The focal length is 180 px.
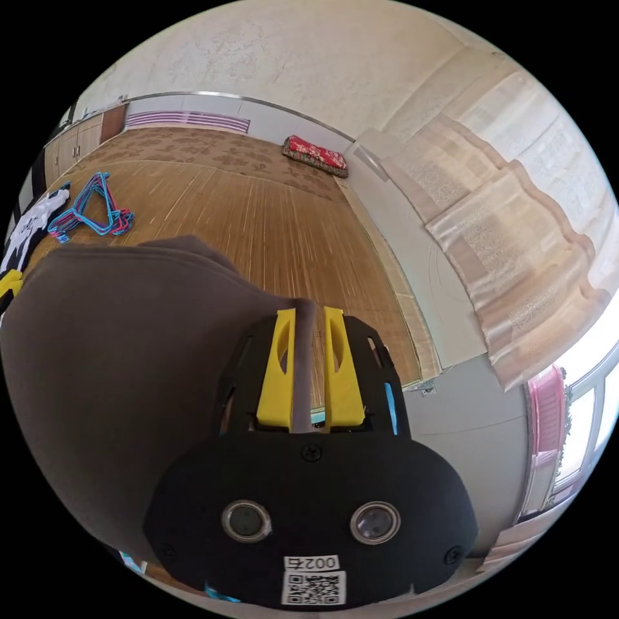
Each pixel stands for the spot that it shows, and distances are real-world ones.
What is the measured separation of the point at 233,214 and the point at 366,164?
132.5cm

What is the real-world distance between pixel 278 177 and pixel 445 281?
41.29 inches

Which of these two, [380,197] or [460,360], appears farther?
[380,197]

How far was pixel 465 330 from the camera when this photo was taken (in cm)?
61.3

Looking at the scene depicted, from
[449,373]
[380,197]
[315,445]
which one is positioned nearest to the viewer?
[315,445]

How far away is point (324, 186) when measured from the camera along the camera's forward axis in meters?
1.076

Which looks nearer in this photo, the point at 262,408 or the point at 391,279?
the point at 262,408

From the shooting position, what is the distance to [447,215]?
64.6cm

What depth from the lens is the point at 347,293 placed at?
61.9 centimetres

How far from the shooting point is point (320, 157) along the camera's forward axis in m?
1.188

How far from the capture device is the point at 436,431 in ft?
2.545

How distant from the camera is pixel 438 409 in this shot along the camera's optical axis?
790mm

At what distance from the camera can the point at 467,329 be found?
60.3 cm

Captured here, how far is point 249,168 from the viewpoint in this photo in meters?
0.801

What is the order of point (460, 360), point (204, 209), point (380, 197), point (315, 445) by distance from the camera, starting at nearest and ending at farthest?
point (315, 445) < point (204, 209) < point (460, 360) < point (380, 197)

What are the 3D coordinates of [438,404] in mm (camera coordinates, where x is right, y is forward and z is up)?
(719, 791, -520)

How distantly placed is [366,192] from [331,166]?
0.430 meters

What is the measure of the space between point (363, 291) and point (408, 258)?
44.6 centimetres

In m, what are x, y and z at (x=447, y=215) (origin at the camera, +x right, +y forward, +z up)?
(0.653, 0.643, 0.467)

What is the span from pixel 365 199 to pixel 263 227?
3.237 ft

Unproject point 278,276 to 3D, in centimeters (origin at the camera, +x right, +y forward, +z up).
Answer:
(-9.7, 52.0, 10.5)

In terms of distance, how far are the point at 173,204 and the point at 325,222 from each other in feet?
2.143
